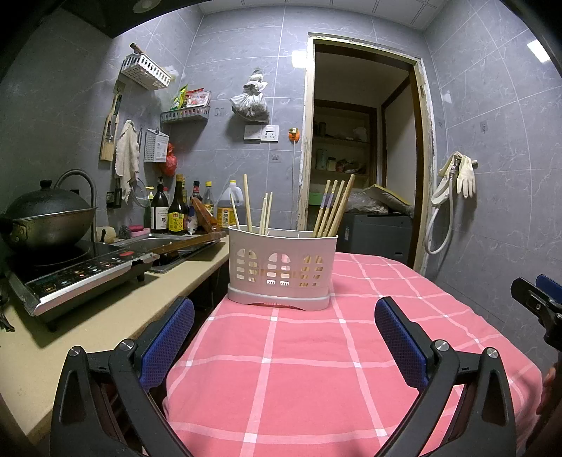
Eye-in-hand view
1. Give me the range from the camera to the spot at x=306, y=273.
350 mm
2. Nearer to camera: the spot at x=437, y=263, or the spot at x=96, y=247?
the spot at x=96, y=247
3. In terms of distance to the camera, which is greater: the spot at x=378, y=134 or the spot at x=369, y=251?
the spot at x=378, y=134
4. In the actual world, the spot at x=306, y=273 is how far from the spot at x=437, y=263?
1094 mm
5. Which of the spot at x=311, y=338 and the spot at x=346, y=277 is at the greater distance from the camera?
the spot at x=346, y=277
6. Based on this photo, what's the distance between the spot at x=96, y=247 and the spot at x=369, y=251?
1484 mm
